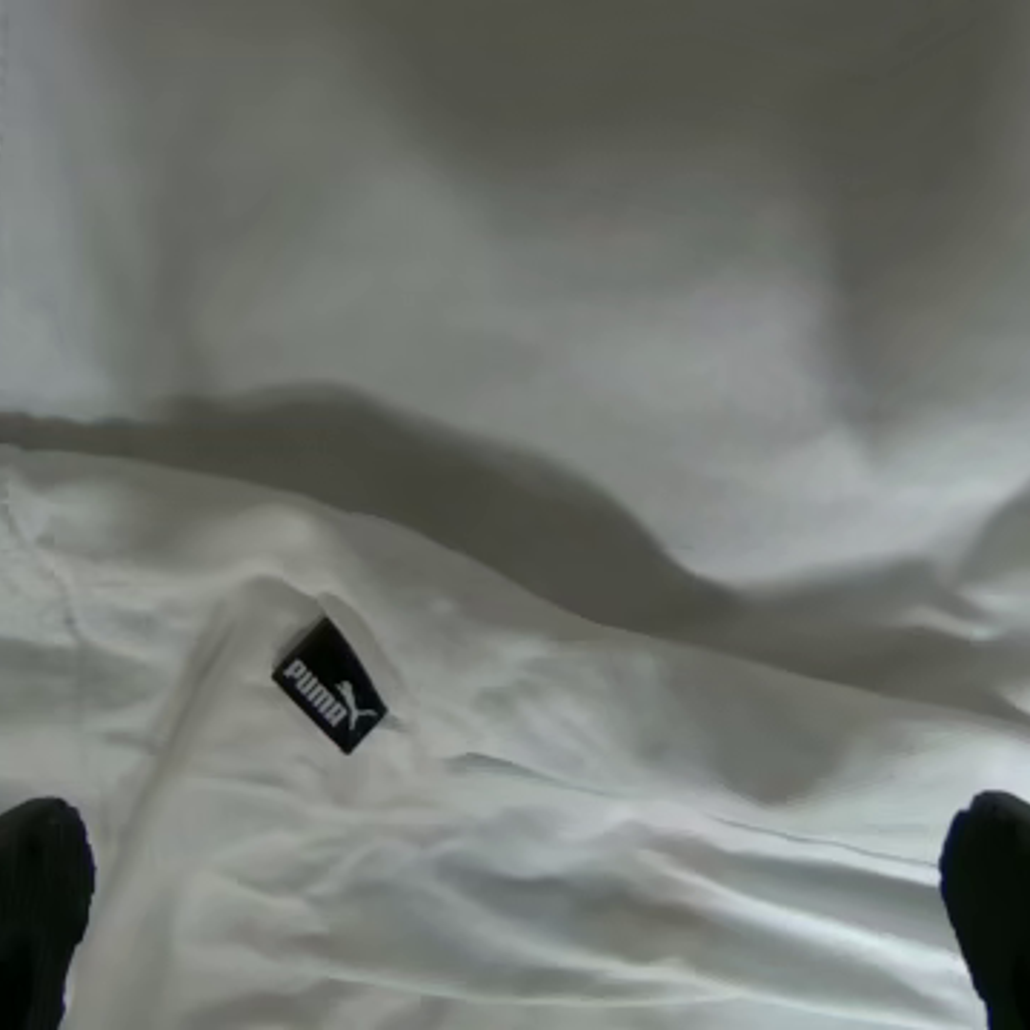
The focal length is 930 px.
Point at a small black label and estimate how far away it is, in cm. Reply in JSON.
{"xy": [324, 682], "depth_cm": 14.6}
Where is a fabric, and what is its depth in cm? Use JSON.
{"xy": [851, 327], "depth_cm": 12.7}
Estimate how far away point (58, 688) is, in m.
0.149
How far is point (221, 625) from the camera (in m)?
0.144
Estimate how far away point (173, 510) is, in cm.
13.5
